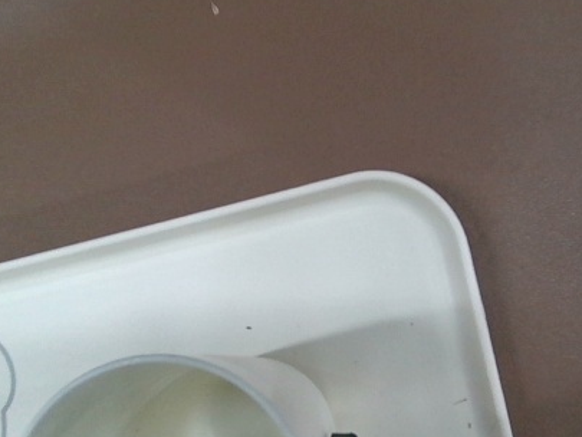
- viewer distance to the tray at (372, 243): 20.1 cm
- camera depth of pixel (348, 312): 20.1 cm
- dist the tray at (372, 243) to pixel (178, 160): 8.5 cm
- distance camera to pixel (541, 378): 18.2 cm
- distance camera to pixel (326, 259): 20.5 cm
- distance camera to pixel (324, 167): 21.3 cm
